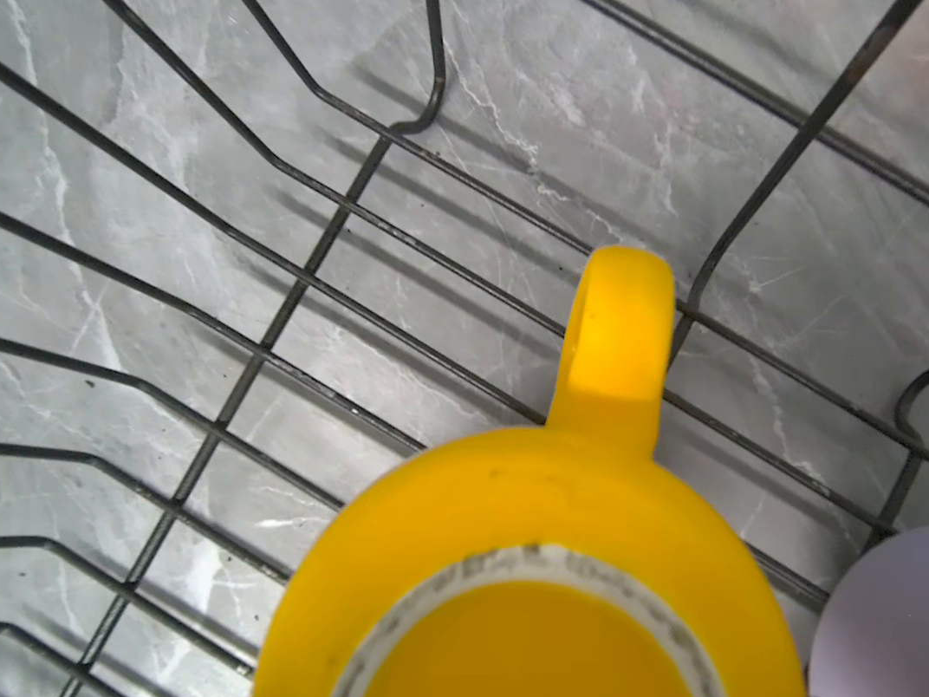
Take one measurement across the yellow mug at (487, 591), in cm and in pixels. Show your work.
Actual size ≈ 6.7 cm
Opposite edges: (287, 591), (770, 591)
Apparent size = 770 - 287 = 483 px
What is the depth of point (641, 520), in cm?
7.9
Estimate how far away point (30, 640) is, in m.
0.19
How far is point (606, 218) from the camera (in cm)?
20.9
